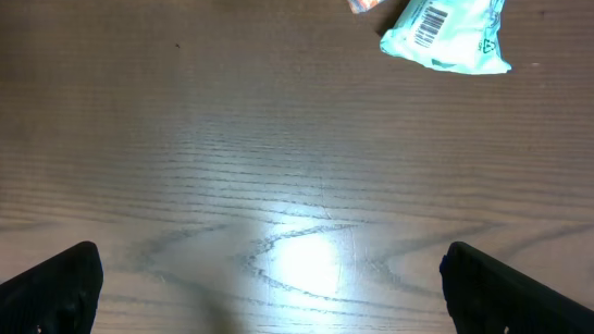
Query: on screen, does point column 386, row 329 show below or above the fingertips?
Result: below
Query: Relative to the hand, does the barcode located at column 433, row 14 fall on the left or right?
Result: right
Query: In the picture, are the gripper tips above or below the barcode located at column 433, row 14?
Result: below
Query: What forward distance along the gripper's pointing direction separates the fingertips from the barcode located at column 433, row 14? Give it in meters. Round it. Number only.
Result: 0.16
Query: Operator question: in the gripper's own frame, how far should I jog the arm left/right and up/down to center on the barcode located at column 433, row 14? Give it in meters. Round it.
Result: right 0.10; up 0.05
